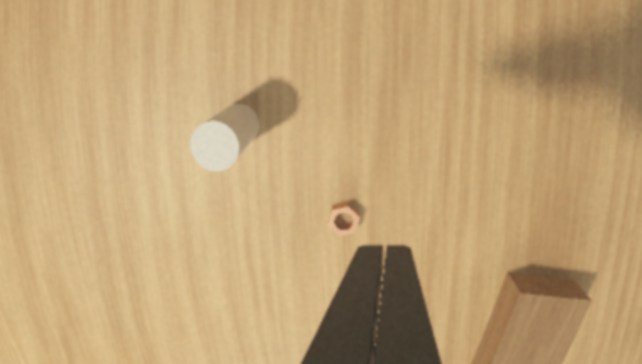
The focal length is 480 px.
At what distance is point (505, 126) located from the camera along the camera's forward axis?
0.825ft

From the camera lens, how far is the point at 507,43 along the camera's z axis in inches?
9.32

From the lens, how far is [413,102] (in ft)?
0.823

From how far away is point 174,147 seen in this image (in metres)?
0.268

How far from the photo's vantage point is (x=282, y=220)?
27.7 centimetres

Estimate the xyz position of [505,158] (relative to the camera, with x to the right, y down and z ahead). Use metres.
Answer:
(0.105, -0.013, 0.257)

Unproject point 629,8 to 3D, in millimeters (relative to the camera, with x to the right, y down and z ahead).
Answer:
(178, -100, 224)

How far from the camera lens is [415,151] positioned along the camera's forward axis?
259 mm

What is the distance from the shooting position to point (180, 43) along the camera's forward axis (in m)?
0.249

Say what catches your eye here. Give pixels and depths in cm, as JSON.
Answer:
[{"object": "cylinder", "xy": [224, 137], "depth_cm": 21.3}, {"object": "nut", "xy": [341, 227], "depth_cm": 27.1}, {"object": "block", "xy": [519, 357], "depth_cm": 27.0}]

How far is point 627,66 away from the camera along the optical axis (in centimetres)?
23.5
